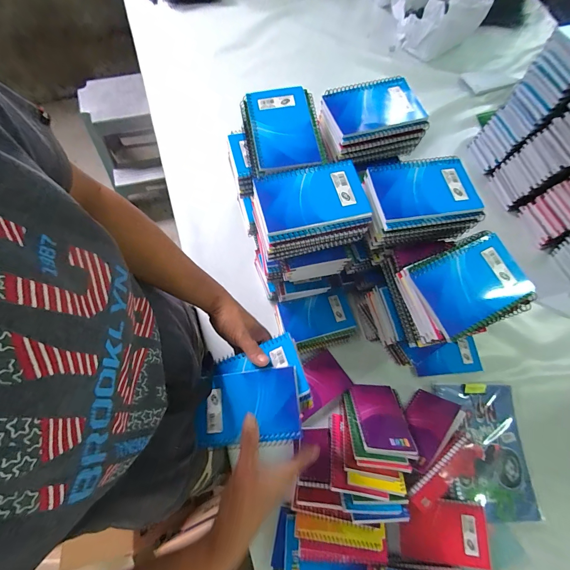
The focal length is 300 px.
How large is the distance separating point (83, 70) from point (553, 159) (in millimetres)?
2116

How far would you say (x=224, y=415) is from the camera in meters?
0.370

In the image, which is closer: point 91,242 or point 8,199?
point 8,199

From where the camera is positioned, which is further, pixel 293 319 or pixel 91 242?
pixel 293 319

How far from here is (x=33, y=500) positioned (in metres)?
0.170

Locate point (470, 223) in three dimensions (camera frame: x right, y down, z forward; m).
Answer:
(0.238, -0.079, 0.387)

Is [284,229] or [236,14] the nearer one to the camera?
[284,229]

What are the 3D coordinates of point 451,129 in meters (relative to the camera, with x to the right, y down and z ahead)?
(0.446, -0.418, 0.809)

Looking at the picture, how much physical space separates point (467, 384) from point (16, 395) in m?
0.647

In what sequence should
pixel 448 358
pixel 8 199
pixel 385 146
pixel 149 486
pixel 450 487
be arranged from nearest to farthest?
pixel 8 199 < pixel 149 486 < pixel 385 146 < pixel 450 487 < pixel 448 358

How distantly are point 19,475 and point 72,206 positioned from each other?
0.540 feet

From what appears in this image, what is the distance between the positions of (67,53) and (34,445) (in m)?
2.140

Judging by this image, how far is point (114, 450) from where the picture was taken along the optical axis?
0.222m

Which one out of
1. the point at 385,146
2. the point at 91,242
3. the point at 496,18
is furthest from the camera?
the point at 496,18

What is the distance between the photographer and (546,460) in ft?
1.833

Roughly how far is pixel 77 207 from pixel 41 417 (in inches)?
5.42

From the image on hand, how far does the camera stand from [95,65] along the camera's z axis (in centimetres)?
163.4

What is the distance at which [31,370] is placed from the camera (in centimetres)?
17.6

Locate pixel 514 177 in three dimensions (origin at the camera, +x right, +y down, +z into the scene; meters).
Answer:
(0.513, -0.240, 0.674)

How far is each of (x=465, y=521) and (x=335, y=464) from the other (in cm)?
23.0

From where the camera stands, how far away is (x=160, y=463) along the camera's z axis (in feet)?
1.089

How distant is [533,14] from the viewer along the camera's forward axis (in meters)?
0.925

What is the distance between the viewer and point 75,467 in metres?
0.190
